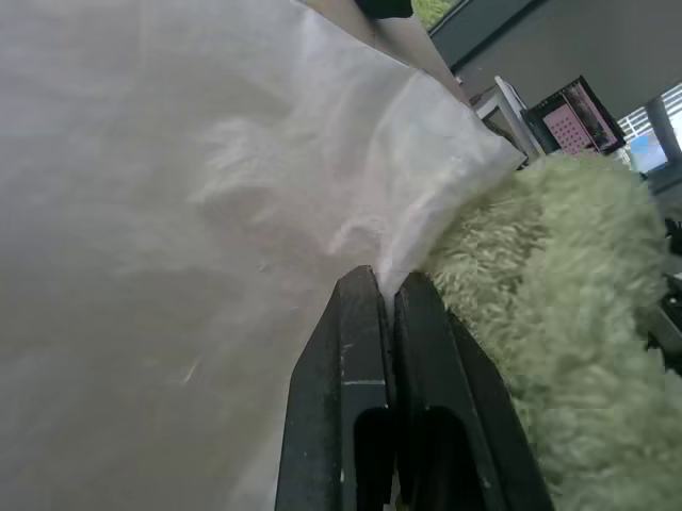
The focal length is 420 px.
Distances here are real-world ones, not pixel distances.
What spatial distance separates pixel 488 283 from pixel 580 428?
31 mm

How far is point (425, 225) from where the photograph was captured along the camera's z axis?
92mm

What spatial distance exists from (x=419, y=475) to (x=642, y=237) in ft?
0.209

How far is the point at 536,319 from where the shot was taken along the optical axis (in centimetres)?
8.2

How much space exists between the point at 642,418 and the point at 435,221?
0.051 m

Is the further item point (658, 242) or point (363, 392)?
point (658, 242)

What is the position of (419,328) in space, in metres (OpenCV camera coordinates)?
(0.013, 0.012, 0.071)

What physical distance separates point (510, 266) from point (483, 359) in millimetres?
29

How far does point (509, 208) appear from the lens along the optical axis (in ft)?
0.310

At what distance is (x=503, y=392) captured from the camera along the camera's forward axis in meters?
0.064

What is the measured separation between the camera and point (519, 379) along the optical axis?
78 millimetres

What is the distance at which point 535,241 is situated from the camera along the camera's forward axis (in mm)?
90

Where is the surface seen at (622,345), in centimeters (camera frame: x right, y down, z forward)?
(4.9, 1.6, 7.3)

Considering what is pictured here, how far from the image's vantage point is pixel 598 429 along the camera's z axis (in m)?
0.068

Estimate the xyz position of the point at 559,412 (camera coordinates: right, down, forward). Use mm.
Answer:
(37, 27, 71)

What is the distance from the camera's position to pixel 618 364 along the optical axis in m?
0.072

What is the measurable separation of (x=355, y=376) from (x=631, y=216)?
0.218ft

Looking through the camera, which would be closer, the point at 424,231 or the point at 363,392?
the point at 363,392

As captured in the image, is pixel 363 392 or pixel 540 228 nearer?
pixel 363 392

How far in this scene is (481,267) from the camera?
8.9cm
